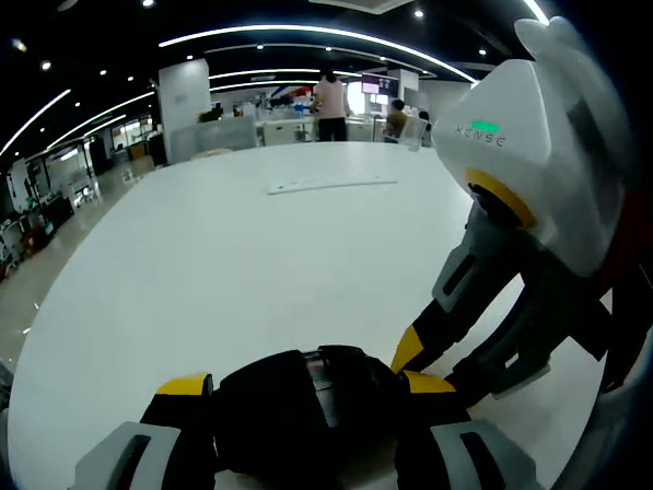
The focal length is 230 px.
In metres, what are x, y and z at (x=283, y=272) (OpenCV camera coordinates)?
(-0.045, 0.029, 0.239)

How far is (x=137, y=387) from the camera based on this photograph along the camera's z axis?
0.111m

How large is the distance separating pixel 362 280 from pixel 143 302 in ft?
0.783

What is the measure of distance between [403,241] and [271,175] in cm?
36.8

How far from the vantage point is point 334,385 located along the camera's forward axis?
0.067m

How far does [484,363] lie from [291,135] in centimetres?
312.9

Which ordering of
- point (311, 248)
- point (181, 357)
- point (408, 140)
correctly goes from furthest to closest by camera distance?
point (408, 140)
point (311, 248)
point (181, 357)

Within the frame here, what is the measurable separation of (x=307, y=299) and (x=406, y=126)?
2958 millimetres

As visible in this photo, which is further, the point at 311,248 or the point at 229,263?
the point at 311,248

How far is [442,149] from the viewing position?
69mm

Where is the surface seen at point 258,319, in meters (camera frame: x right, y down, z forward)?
(-0.058, 0.064, 0.186)

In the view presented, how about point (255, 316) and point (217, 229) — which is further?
point (217, 229)

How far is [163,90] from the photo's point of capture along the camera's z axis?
3.338 meters

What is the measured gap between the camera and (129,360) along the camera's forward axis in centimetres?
12.9

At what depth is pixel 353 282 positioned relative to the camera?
0.755ft

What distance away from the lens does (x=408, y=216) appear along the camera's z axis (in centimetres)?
36.7

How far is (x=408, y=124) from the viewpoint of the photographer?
250.1 cm

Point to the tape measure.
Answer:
(308, 407)
